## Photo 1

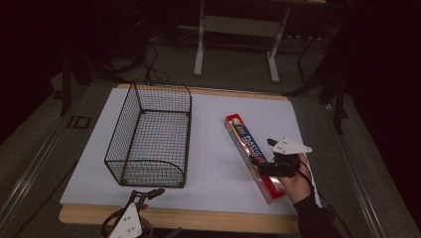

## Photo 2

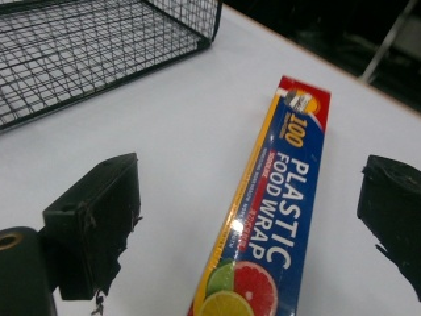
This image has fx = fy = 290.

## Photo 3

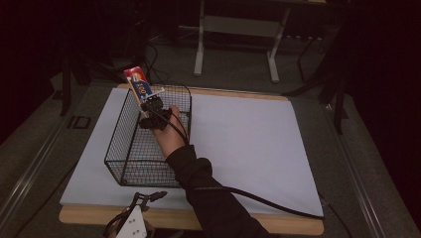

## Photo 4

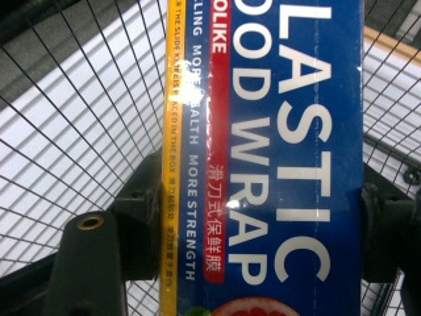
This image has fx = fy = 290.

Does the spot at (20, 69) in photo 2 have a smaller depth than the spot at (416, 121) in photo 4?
No
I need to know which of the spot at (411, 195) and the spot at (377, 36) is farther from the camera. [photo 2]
spot at (377, 36)
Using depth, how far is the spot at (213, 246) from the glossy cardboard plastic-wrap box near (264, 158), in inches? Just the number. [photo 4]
0.9
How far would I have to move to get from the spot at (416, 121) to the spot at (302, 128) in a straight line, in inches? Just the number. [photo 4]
10.4
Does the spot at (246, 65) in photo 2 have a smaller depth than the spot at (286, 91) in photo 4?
No
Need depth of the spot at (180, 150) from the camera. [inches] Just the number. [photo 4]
2.6
